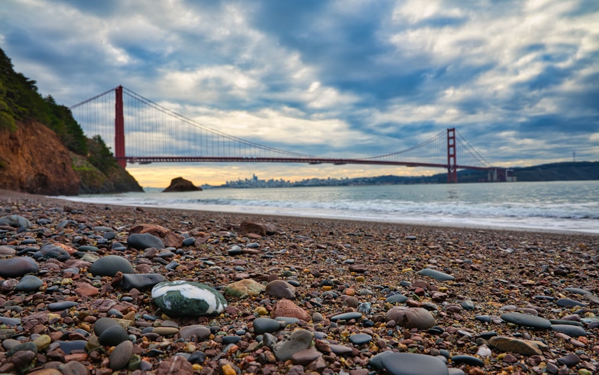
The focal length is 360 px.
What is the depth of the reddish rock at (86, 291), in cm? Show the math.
Edge pixels: (74, 291), (98, 290)
True size ≈ 5.2 cm
Size in the image = √((98 - 74)² + (291 - 290)²) = 24 px
Distance = focal length · true size / size in the image = 360 · 5.2 / 24 = 78.0 cm
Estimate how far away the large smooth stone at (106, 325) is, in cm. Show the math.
Edge pixels: (94, 332), (118, 321)
True size ≈ 4.4 cm
Size in the image = √((118 - 94)² + (332 - 321)²) = 26 px
Distance = focal length · true size / size in the image = 360 · 4.4 / 26 = 60.9 cm
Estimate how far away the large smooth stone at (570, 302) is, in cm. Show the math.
Edge pixels: (555, 302), (585, 304)
True size ≈ 7.1 cm
Size in the image = √((585 - 555)² + (304 - 302)²) = 30 px
Distance = focal length · true size / size in the image = 360 · 7.1 / 30 = 85.2 cm
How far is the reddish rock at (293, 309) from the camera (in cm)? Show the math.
Edge pixels: (272, 311), (310, 315)
True size ≈ 7.6 cm
Size in the image = √((310 - 272)² + (315 - 311)²) = 38 px
Distance = focal length · true size / size in the image = 360 · 7.6 / 38 = 72.0 cm
